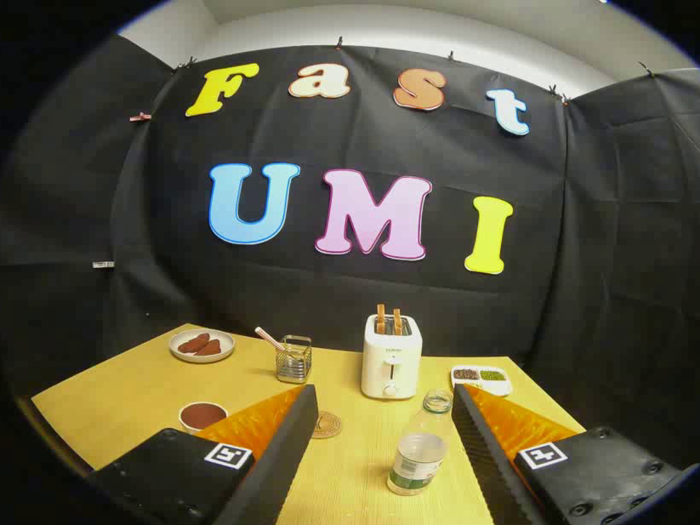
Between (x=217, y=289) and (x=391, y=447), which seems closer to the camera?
(x=391, y=447)

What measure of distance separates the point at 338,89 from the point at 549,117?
917 mm

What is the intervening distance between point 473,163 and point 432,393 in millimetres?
896

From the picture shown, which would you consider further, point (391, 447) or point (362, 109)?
point (362, 109)

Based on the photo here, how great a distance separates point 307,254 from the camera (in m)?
0.870

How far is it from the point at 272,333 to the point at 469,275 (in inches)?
27.31

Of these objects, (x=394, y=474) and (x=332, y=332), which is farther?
(x=332, y=332)

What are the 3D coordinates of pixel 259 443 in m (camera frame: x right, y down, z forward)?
(-0.037, 0.076, 0.079)

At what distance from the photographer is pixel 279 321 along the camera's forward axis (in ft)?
2.894

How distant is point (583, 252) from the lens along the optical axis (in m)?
0.765

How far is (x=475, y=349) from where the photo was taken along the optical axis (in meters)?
0.863

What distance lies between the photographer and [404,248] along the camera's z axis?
0.862 meters

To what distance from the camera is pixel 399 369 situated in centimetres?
50.6

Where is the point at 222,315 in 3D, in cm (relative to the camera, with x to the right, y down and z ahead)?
(-45.6, 20.4, 90.0)

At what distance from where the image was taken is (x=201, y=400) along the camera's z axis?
1.460 ft

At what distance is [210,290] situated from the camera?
0.894 m

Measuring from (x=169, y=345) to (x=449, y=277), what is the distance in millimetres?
887

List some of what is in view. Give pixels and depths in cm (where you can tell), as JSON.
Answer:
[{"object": "cup", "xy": [203, 416], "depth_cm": 30.9}, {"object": "white toaster", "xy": [391, 355], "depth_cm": 50.8}, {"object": "round woven coaster", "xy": [326, 425], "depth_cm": 42.2}, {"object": "yellow table", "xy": [118, 389]}, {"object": "clear plastic bottle", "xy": [420, 453]}, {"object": "wire holder", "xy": [293, 359]}]
